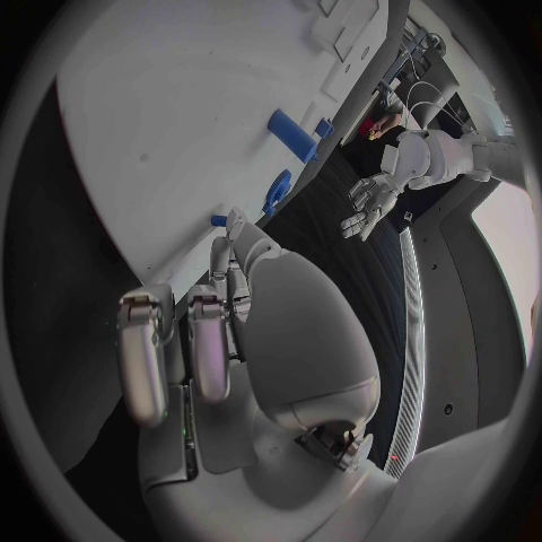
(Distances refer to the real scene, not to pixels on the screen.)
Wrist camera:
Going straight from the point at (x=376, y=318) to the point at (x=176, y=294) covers 1284mm.
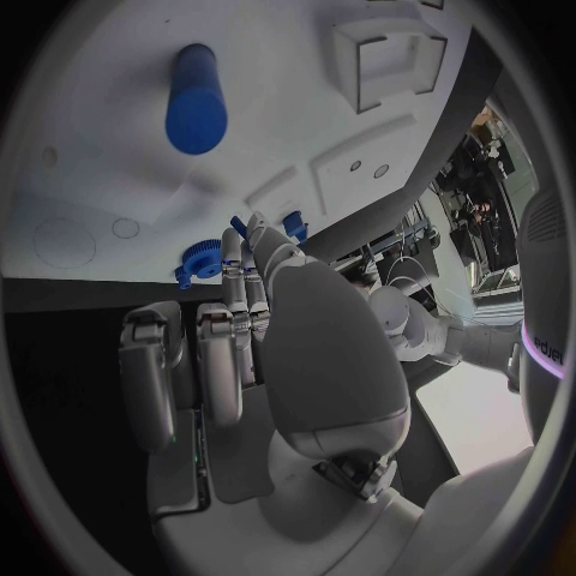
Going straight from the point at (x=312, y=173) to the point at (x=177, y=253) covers 158mm.
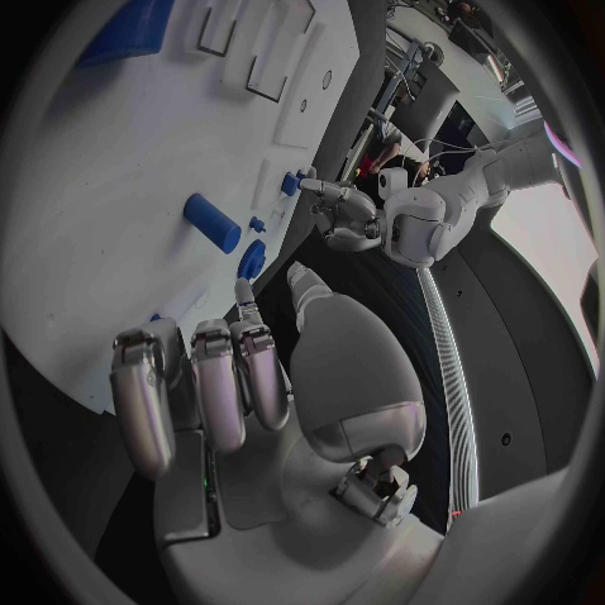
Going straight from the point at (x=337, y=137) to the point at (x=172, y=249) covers 419mm.
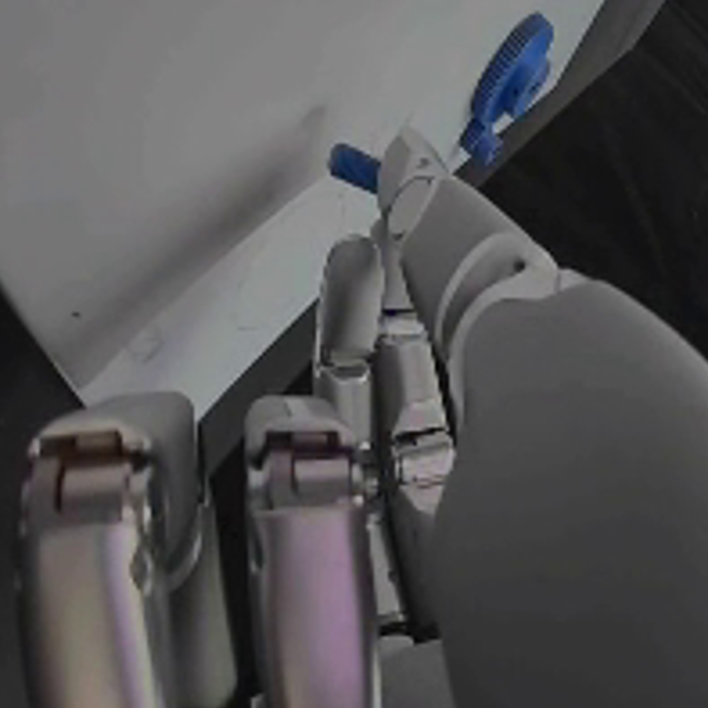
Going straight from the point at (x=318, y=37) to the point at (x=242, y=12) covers 26mm.
